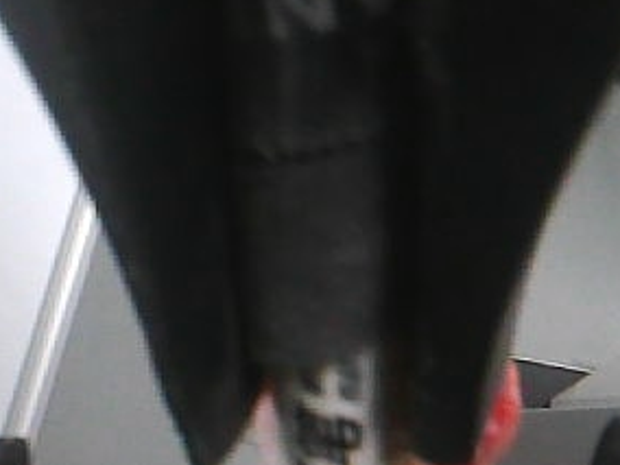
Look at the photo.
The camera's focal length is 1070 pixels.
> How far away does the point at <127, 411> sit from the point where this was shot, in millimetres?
about 1092 millimeters
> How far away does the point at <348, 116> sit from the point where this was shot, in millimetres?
about 74 millimeters
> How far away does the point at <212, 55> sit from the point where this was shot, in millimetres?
about 74 millimeters
